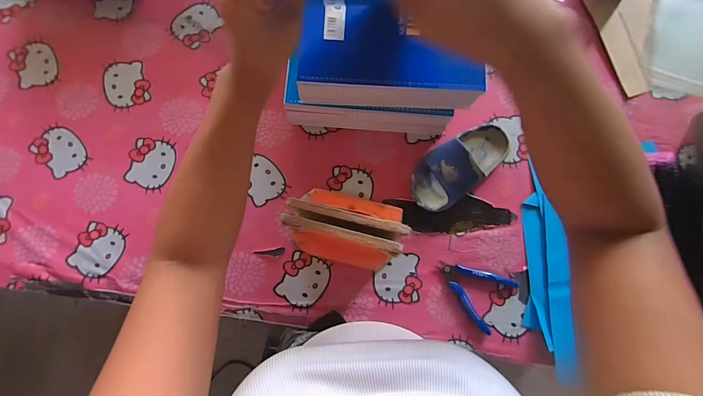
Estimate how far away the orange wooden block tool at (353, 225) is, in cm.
45.3
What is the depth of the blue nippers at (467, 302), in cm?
49.2
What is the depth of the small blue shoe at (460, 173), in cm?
49.5
